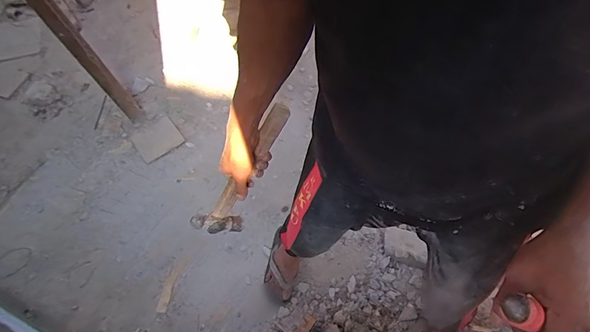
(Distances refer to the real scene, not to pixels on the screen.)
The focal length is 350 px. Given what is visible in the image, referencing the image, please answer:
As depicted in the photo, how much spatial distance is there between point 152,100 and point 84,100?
29.2 centimetres

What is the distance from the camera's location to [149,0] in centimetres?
193.4

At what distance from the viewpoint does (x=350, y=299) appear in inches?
44.27

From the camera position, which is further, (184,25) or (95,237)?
(184,25)

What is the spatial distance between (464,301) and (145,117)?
1346 mm

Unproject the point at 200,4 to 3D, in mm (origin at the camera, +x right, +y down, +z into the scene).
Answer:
(-425, -732, 1667)

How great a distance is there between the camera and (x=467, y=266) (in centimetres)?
53.2

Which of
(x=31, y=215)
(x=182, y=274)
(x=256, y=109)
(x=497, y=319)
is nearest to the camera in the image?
(x=256, y=109)

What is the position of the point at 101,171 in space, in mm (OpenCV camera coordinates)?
(-767, 24, 1463)

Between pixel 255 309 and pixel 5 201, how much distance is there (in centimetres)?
102.5

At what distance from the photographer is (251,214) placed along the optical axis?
4.280 feet

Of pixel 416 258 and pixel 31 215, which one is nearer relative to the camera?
pixel 416 258

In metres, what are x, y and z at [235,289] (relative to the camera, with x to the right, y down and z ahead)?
(-0.198, 0.420, 1.189)

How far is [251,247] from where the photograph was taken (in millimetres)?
1250

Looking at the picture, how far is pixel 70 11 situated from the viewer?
5.411 feet

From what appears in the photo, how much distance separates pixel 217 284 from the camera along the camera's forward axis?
120.2cm

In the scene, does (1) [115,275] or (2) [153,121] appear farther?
(2) [153,121]

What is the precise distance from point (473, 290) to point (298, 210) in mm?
334

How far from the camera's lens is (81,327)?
46.42 inches

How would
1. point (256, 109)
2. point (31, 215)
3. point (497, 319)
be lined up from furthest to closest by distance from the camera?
point (31, 215), point (497, 319), point (256, 109)

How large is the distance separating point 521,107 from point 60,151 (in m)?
1.626

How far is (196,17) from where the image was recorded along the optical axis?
1662mm

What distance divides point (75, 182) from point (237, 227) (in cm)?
104.6
